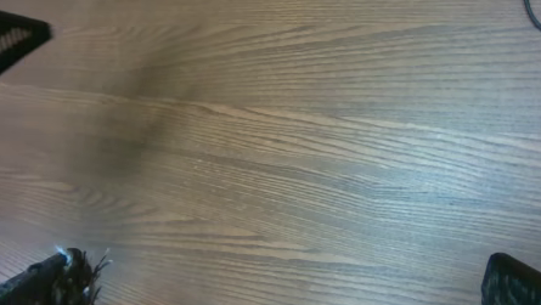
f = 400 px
(1) What's the distance to the spot at (x=72, y=140) from the camera position?
Solution: 70.5 centimeters
(2) The spot at (x=99, y=106) and the spot at (x=242, y=52): which one is nearer to the camera?
Solution: the spot at (x=242, y=52)
(3) Can you tell how far the spot at (x=129, y=282) is from the camera?
Solution: 60.3 centimeters
(4) Kindly provide the distance between the spot at (x=99, y=106) and the spot at (x=319, y=47).
Solution: 40.2 centimeters
(5) The spot at (x=332, y=270) — depth?
Solution: 46.6 centimeters
